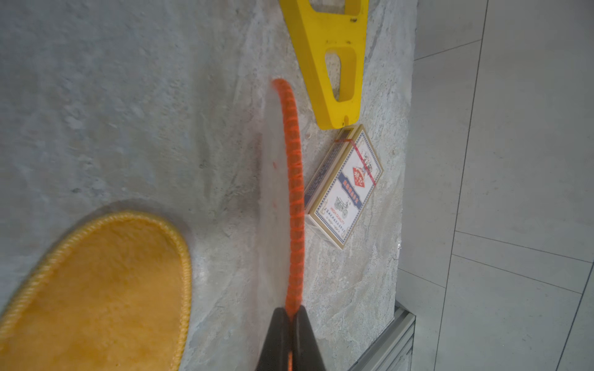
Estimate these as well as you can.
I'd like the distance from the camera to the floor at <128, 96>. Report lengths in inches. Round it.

4 in

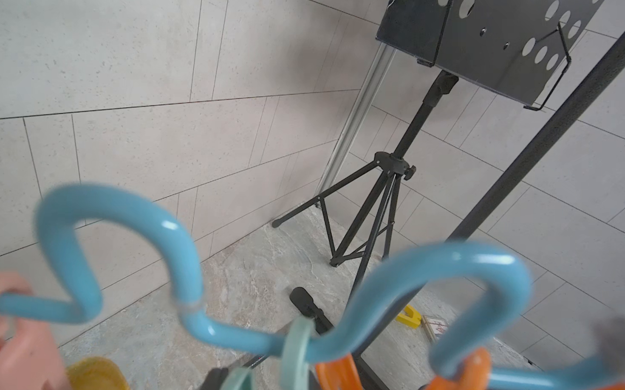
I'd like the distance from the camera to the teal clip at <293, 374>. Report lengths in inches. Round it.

3 in

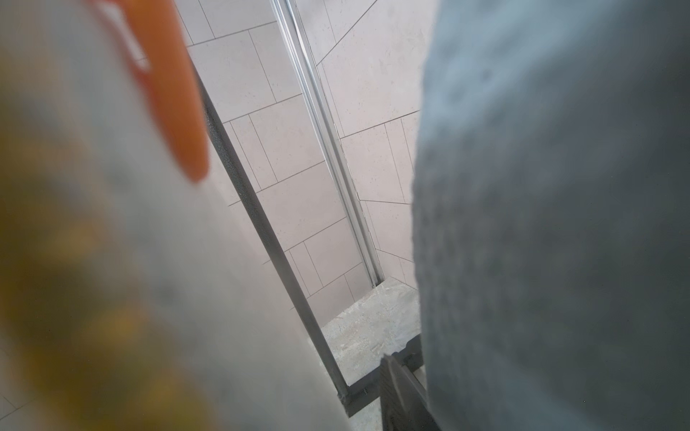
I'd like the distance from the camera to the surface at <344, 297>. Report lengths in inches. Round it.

25 in

